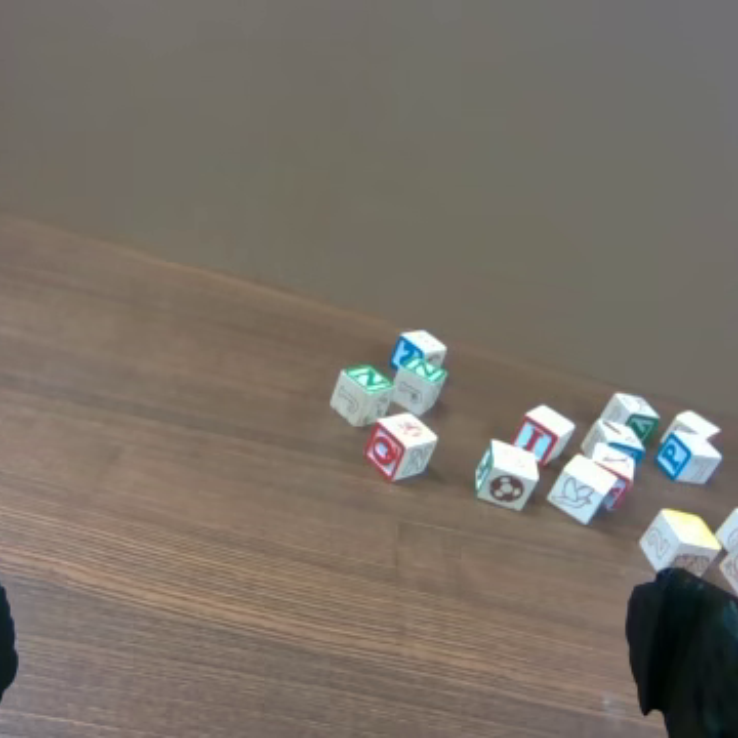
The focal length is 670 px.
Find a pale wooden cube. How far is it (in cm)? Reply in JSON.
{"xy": [509, 470], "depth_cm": 41.8}
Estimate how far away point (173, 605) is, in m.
0.29
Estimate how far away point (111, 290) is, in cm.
52.8
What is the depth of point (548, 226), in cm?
59.1
